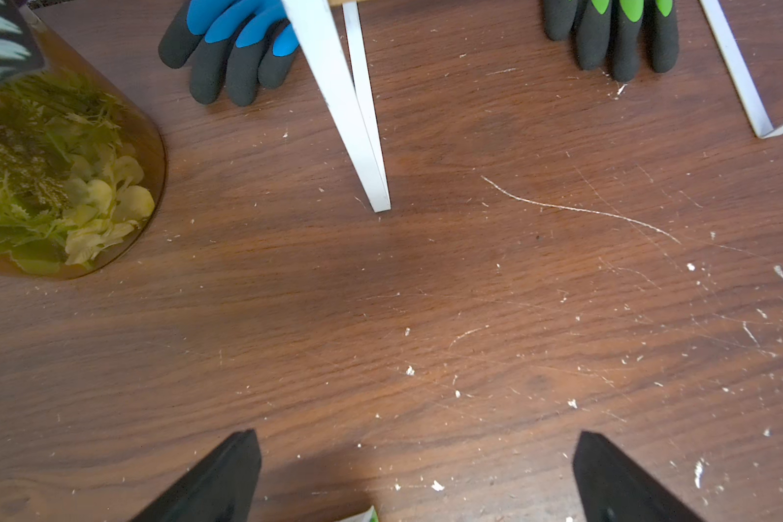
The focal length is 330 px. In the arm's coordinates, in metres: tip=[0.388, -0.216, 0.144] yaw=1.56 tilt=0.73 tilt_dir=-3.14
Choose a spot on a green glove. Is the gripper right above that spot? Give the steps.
Green glove: pixel (616, 17)
Where the gripper would land: (412, 387)
Offset right in the image ≈ 0.154 m
Offset up in the image ≈ 0.247 m
Image right, in the arm's axes = (cos(yaw), sin(yaw)) = (cos(1.56), sin(1.56)) = (0.011, 1.000)
Image up, in the arm's axes = (-sin(yaw), cos(yaw)) = (-1.000, 0.011)
Move = offset right × image right + offset up × image up = 0.154 × (0.011, 1.000) + 0.247 × (-1.000, 0.011) = (-0.245, 0.157) m
New position = tip + move = (0.388, -0.216) + (-0.245, 0.157) = (0.143, -0.059) m
Distance to move = √((-0.245)² + 0.157²) = 0.291 m
Lined up (within 0.02 m)? 0.291 ≥ 0.02, so no
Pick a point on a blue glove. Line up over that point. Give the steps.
Blue glove: pixel (238, 23)
Where the gripper would land: (412, 387)
Offset right in the image ≈ -0.132 m
Offset up in the image ≈ 0.246 m
Image right, in the arm's axes = (cos(yaw), sin(yaw)) = (cos(1.56), sin(1.56)) = (0.011, 1.000)
Image up, in the arm's axes = (-sin(yaw), cos(yaw)) = (-1.000, 0.011)
Move = offset right × image right + offset up × image up = -0.132 × (0.011, 1.000) + 0.246 × (-1.000, 0.011) = (-0.247, -0.129) m
New position = tip + move = (0.388, -0.216) + (-0.247, -0.129) = (0.141, -0.345) m
Distance to move = √((-0.247)² + (-0.129)²) = 0.279 m
Already lined up (within 0.02 m)? 0.279 ≥ 0.02, so no
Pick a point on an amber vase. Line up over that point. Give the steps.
Amber vase: pixel (64, 187)
Where the gripper would land: (412, 387)
Offset right in the image ≈ -0.202 m
Offset up in the image ≈ 0.108 m
Image right, in the arm's axes = (cos(yaw), sin(yaw)) = (cos(1.56), sin(1.56)) = (0.011, 1.000)
Image up, in the arm's axes = (-sin(yaw), cos(yaw)) = (-1.000, 0.011)
Move = offset right × image right + offset up × image up = -0.202 × (0.011, 1.000) + 0.108 × (-1.000, 0.011) = (-0.110, -0.201) m
New position = tip + move = (0.388, -0.216) + (-0.110, -0.201) = (0.278, -0.417) m
Distance to move = √((-0.110)² + (-0.201)²) = 0.229 m
Already lined up (within 0.02 m)? 0.229 ≥ 0.02, so no
